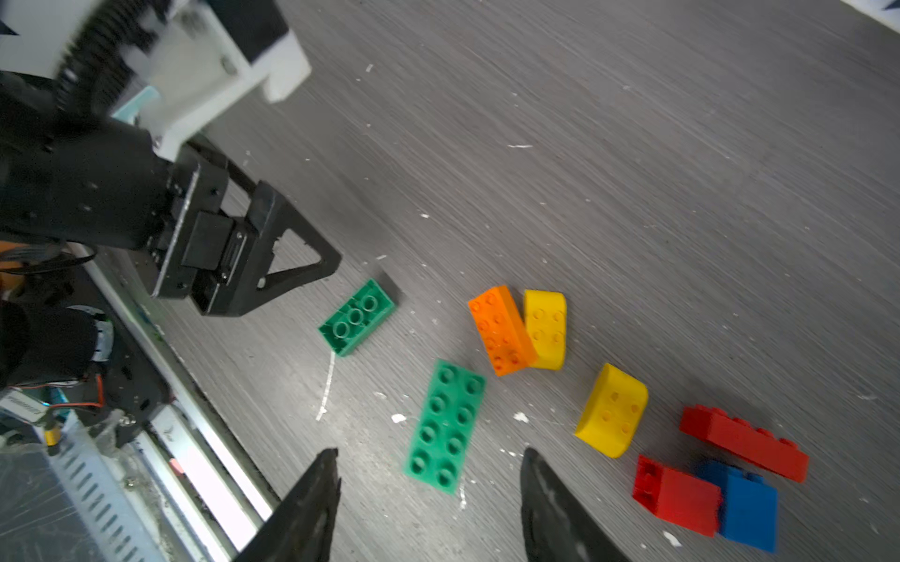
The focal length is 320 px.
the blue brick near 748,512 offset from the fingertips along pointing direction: 2.6 in
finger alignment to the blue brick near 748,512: 8.4 in right, then 5.4 in down
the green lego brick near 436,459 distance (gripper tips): 3.8 in
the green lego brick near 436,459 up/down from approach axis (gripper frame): 3.0 in down
